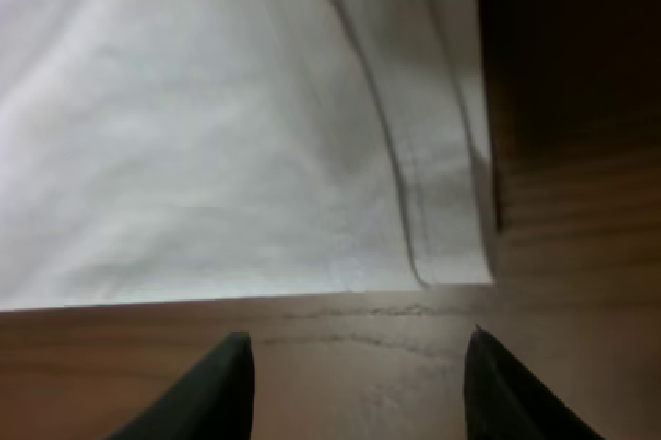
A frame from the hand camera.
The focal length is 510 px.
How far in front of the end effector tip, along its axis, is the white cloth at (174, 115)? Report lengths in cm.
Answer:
5.8 centimeters
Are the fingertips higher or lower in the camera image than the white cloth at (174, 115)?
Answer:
lower
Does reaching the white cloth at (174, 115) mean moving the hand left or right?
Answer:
left
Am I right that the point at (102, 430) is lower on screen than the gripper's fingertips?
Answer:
yes
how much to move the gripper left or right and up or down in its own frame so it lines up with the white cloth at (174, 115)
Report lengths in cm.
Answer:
4.9 centimeters to the left, 3.2 centimeters up
